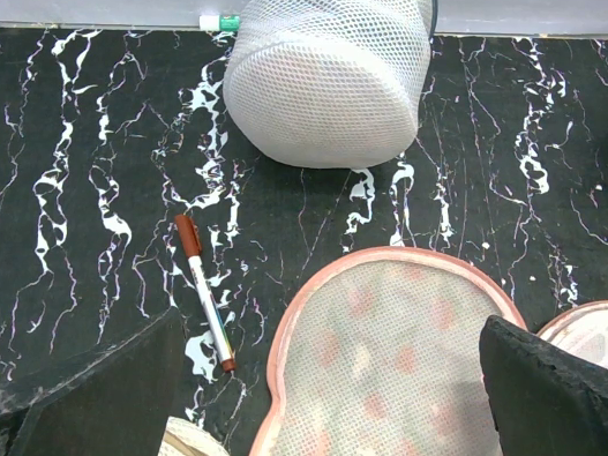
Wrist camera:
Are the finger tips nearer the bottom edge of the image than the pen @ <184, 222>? yes
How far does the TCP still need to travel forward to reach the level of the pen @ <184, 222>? 217 mm
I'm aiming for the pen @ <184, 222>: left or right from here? left
